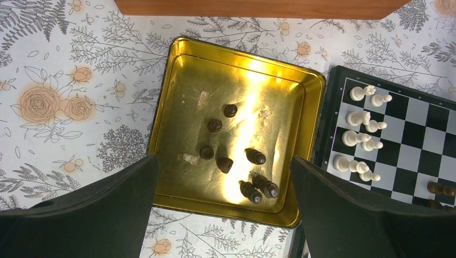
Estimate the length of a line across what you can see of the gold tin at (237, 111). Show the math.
Physical span ≈ 17.3 cm
Endpoints: (218, 215), (248, 54)
Span in the image = sqrt((248 - 218)^2 + (215 - 54)^2) = 164 px
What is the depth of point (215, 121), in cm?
24.2
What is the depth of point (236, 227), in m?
0.282
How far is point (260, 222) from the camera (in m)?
0.235
